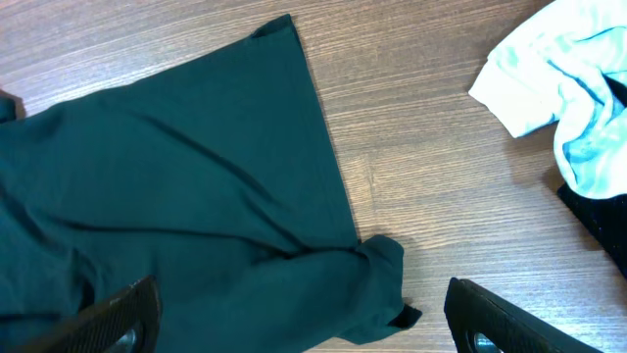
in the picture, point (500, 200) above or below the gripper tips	Above.
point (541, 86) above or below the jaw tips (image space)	Above.
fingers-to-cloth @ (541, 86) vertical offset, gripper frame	Up: 3 cm.
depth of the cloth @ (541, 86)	25 cm.
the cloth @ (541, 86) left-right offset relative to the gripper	Right: 18 cm.
